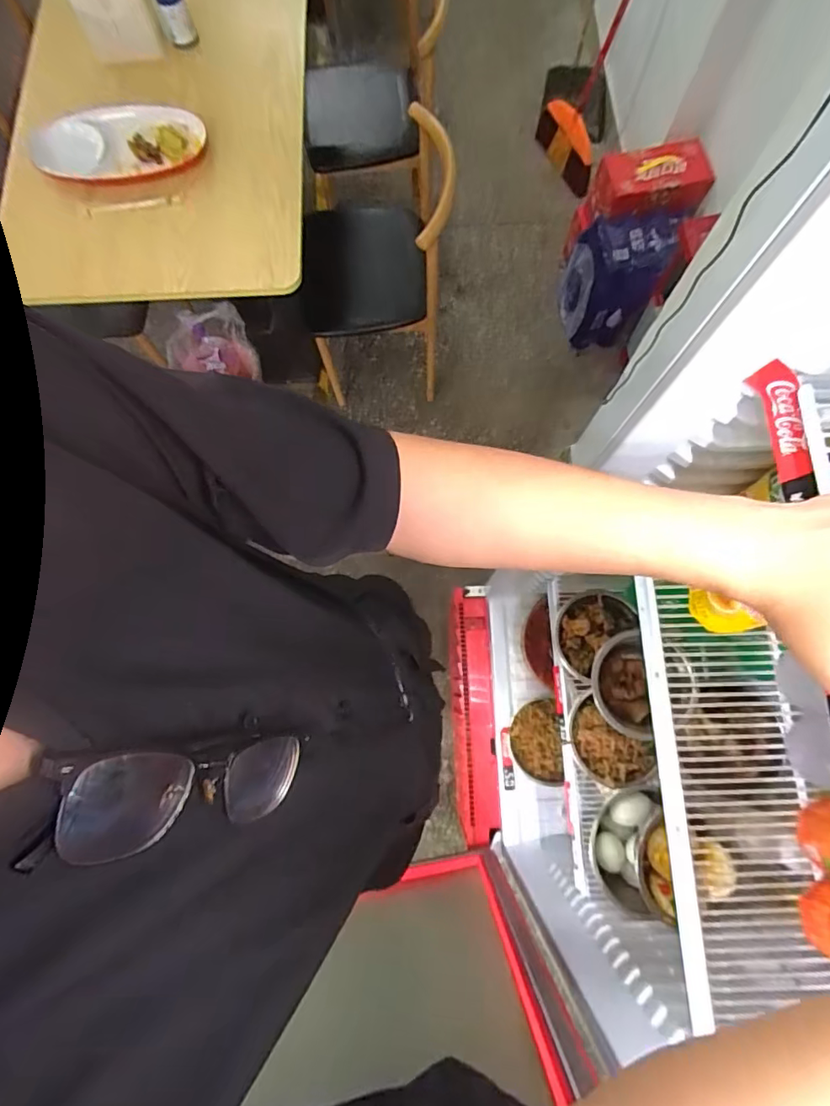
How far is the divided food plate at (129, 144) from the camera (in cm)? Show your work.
Edges: (30, 153), (208, 136)
Physical span ~ 33.0 cm
Span in the image = sqrt((208 - 30)**2 + (153 - 136)**2) = 179 px
Focal length ~ 510 px
Depth = focal length * physical span / span in the image = 510 * 33.0 / 179 = 94.0 cm
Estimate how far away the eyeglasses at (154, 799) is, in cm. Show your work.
Edges: (11, 867), (299, 741)
Physical span ~ 14.6 cm
Span in the image = sqrt((299 - 11)**2 + (867 - 741)**2) = 314 px
Depth = focal length * physical span / span in the image = 510 * 14.6 / 314 = 23.7 cm
